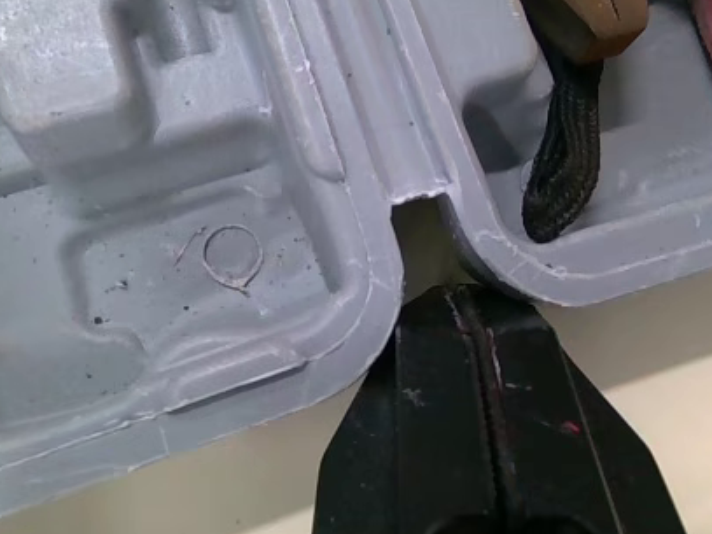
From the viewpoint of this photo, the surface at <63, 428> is 75 mm away.
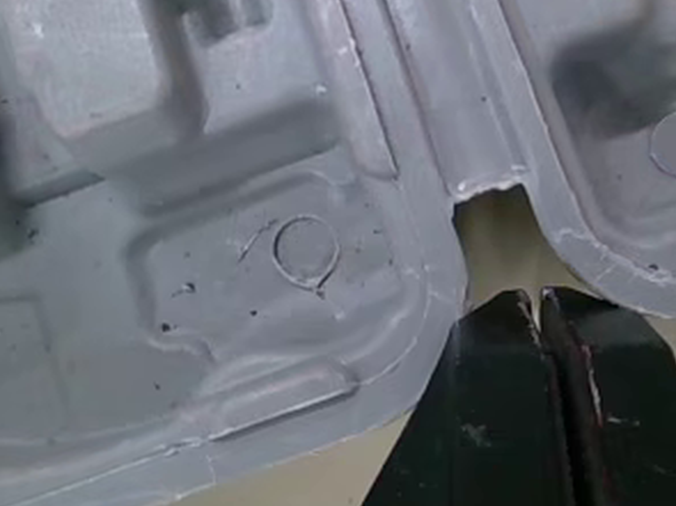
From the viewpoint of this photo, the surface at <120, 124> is 103 mm away.
